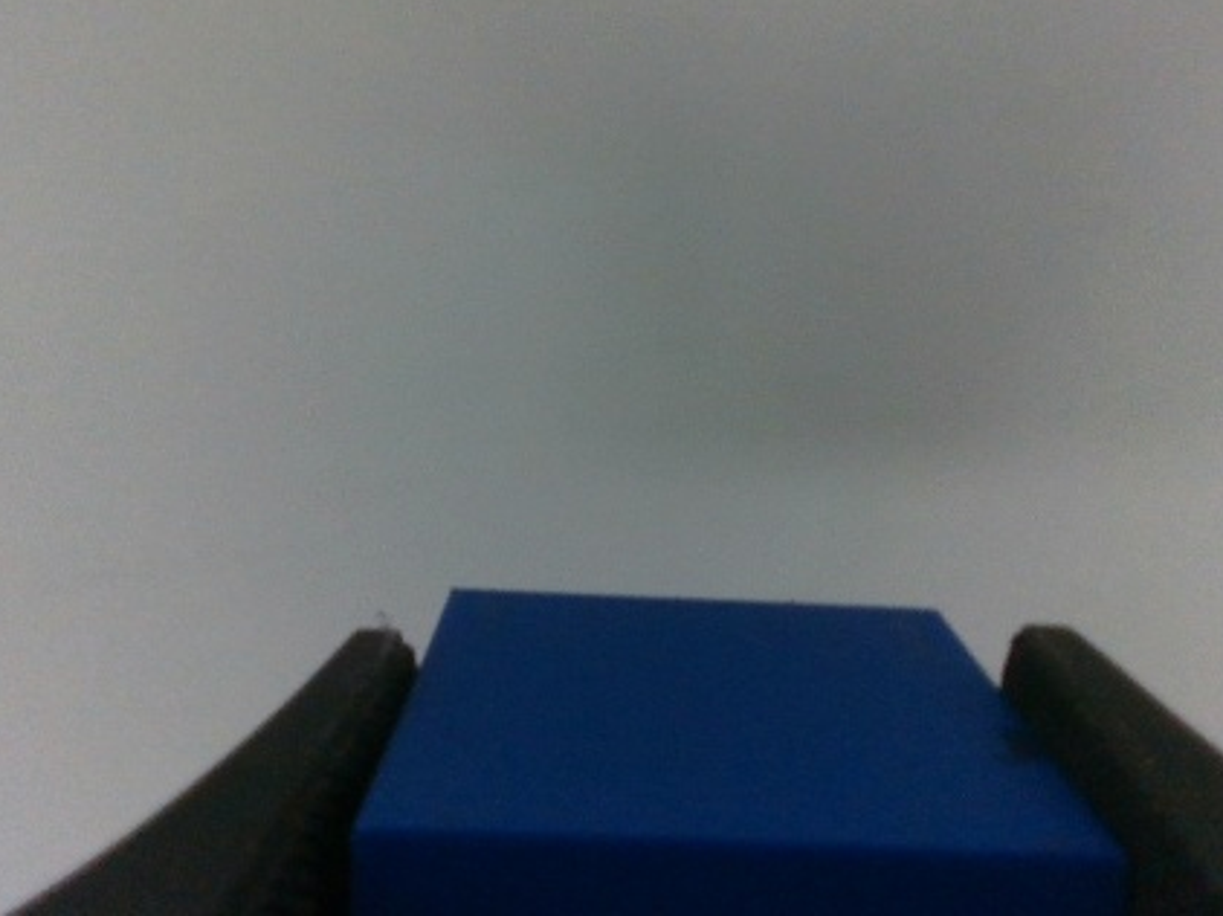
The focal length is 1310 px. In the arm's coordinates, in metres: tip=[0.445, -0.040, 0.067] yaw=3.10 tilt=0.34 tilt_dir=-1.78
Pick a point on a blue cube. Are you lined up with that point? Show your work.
Blue cube: at (717, 755)
Spot straight below the gripper: (690, 754)
Error right in the image ~ 0.001 m
Error up in the image ~ 0.004 m
Image right, in the arm's axes = (cos(yaw), sin(yaw)) = (cos(3.10), sin(3.10)) = (-0.999, 0.042)
Image up, in the arm's axes = (-sin(yaw), cos(yaw)) = (-0.042, -0.999)
Move = error right * image right + error up * image up = 0.001 * (-0.999, 0.042) + 0.004 * (-0.042, -0.999) = (-0.001, -0.004) m
Goal = tip + move = (0.445, -0.040) + (-0.001, -0.004) = (0.444, -0.044) m
Distance to move = sqrt((-0.001)**2 + (-0.004)**2) = 0.004 m
Lined up (within 0.02 m)? 0.004 < 0.02, so yes
